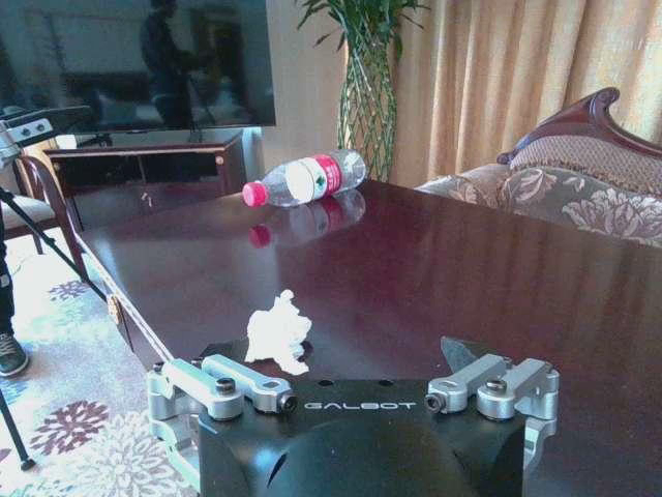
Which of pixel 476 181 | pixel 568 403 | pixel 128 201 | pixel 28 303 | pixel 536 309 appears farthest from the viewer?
pixel 128 201

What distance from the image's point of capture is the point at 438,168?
2551mm

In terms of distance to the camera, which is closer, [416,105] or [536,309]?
[536,309]

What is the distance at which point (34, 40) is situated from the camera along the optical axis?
193.8 cm

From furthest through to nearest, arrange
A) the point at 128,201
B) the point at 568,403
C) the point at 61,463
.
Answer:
the point at 128,201, the point at 61,463, the point at 568,403

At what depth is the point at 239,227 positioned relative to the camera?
53.9 cm

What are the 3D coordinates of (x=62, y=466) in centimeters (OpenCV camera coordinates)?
(-75.5, 61.6, 114.7)

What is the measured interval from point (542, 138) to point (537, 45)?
0.725 meters

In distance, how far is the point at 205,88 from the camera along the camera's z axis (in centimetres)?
218.9

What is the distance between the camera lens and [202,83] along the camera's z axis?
7.141 ft

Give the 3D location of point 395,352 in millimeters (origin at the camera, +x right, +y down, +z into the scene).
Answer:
(50, 73, 293)

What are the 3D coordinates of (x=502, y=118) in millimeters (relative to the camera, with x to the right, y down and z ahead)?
(966, -730, 2217)

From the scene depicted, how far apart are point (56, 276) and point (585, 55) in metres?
2.911

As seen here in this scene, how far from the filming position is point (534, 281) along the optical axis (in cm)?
37.5

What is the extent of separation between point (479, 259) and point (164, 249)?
1.180ft

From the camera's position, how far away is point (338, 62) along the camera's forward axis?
279.7cm

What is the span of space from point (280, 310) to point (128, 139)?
2.530m

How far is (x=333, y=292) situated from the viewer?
37.4cm

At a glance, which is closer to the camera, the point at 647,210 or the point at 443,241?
the point at 443,241

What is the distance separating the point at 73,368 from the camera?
152.8 cm

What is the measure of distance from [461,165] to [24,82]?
7.739 feet
